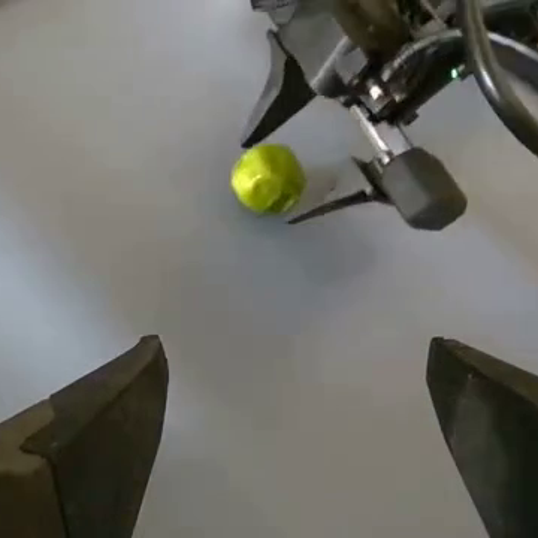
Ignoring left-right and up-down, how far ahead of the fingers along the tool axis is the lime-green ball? 23.7 centimeters
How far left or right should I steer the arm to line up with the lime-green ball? Left by 0.3 centimeters
